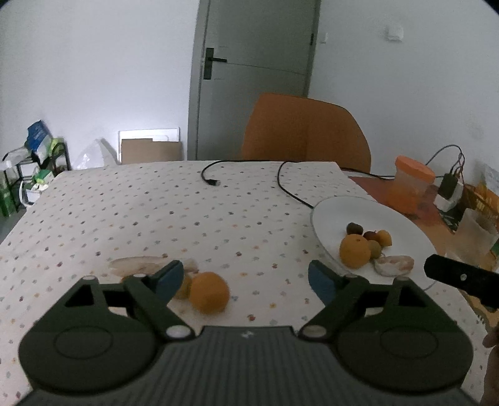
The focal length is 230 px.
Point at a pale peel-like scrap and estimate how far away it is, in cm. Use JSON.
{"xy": [140, 265], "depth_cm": 19.6}
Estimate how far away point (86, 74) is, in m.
1.126
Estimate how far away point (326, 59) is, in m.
1.298
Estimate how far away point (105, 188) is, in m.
0.370
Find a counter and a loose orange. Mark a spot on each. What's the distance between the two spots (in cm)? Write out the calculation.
Counter: at (125, 218), depth: about 30.5 cm
Loose orange: at (209, 292), depth: about 19.2 cm
Gap in the image plane: about 15.6 cm
Depth gap = 30.5 - 19.2 = 11.3 cm
Straight-line distance = sqrt(gap in the image plane^2 + depth gap^2) = sqrt(15.6^2 + 11.3^2) = 19.3 cm
